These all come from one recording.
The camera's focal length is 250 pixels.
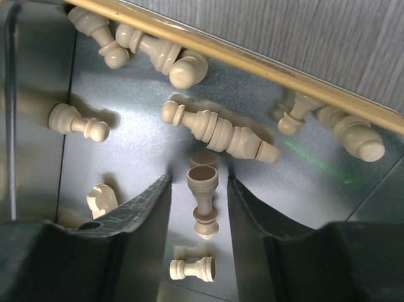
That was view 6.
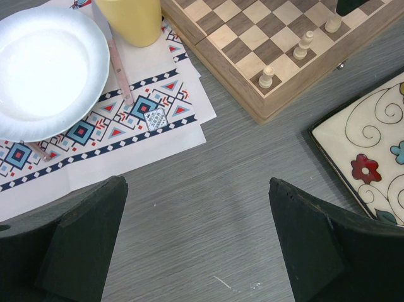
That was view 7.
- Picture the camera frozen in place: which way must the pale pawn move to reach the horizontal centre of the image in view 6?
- Right
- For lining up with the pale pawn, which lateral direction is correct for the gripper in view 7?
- Right
